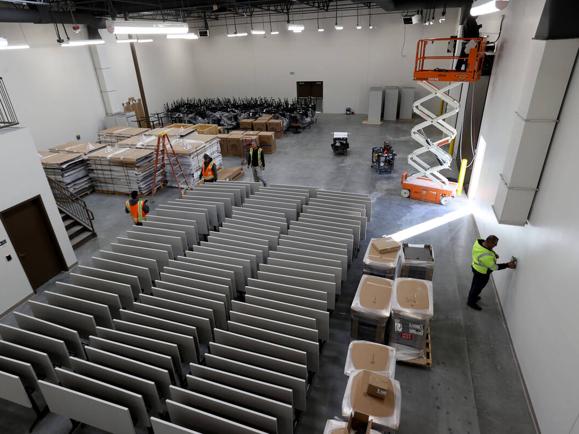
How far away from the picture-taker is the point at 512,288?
5.76 meters

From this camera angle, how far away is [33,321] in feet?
16.3

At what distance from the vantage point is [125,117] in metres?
16.8

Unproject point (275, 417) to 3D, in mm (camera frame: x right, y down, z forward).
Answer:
(-144, 2019, 3499)

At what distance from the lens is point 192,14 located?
2185 cm

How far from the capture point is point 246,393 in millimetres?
3661

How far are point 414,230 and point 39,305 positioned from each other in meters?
7.96

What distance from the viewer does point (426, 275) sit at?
6.18 m

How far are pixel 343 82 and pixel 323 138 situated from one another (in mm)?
6355

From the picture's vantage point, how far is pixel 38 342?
4.71 metres

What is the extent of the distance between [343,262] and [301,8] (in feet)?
63.5

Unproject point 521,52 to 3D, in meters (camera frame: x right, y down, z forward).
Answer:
(4.11, -2.93, 6.32)

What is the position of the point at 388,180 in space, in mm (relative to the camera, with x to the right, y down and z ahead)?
(3383, -1239, 12075)

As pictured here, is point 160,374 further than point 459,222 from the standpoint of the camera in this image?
No

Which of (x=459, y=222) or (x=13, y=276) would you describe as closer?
(x=13, y=276)

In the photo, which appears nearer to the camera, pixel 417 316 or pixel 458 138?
pixel 417 316

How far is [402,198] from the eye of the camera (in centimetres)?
1072

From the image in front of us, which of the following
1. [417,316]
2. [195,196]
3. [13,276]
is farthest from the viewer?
[195,196]

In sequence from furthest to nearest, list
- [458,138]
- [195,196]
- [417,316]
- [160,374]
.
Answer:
[458,138], [195,196], [417,316], [160,374]

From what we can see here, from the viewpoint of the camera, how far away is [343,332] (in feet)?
19.2

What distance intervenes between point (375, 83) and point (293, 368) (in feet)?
66.3

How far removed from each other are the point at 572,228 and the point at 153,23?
7290 mm

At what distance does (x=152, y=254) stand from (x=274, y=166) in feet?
26.4
